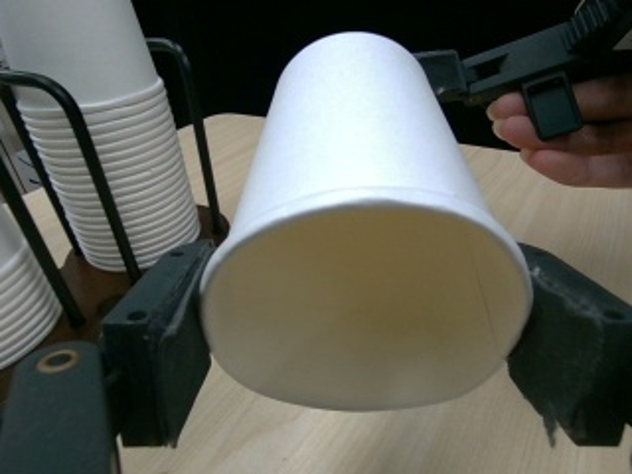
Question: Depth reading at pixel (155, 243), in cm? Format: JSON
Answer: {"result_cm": 25.2}

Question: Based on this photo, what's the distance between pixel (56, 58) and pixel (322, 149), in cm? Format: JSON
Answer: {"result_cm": 18.4}

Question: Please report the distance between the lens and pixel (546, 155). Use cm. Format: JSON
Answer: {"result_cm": 18.9}

